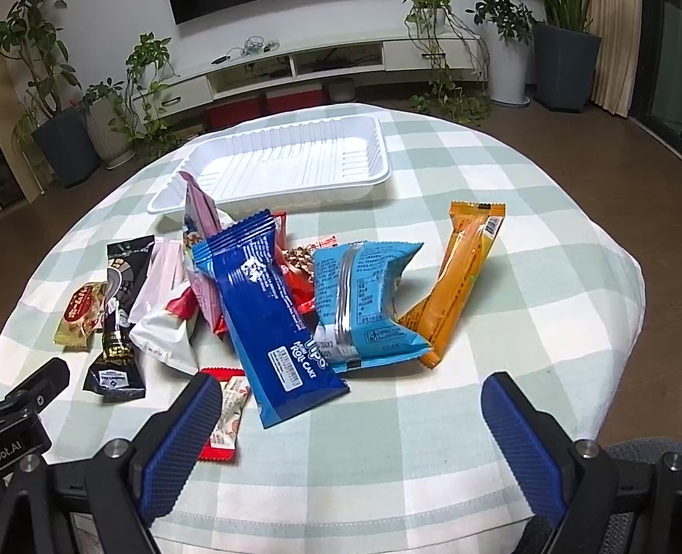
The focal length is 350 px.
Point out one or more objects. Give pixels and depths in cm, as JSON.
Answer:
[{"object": "dark blue packet", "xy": [269, 318], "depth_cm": 20.1}, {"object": "empty white tray", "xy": [287, 158], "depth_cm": 45.5}]

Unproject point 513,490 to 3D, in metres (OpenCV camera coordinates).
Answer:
(0.092, 0.114, 0.145)

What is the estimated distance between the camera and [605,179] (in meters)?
1.174

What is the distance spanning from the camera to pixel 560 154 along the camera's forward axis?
1334mm

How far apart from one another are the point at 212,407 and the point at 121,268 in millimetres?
224

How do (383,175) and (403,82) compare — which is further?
(403,82)

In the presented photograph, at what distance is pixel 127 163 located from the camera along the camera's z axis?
1.994m

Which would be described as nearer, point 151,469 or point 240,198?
point 151,469

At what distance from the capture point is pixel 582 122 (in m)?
1.590

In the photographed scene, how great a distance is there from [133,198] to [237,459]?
1.418ft

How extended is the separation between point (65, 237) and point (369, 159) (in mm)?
470

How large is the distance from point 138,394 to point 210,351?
0.222ft

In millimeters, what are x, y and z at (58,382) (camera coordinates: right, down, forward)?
(-163, 59, 145)

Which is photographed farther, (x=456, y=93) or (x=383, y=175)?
(x=456, y=93)

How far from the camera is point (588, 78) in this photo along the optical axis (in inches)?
58.96

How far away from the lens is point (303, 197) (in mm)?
335

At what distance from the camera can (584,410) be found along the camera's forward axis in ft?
0.544

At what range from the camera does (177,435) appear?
76 mm
